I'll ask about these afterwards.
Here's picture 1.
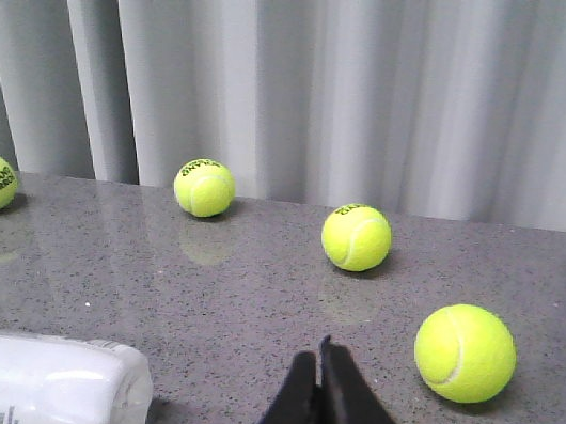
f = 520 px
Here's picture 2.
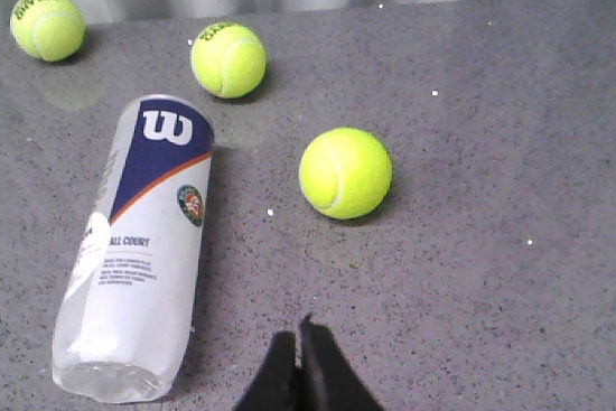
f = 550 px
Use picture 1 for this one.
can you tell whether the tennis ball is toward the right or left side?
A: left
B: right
B
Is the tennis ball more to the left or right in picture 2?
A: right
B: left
B
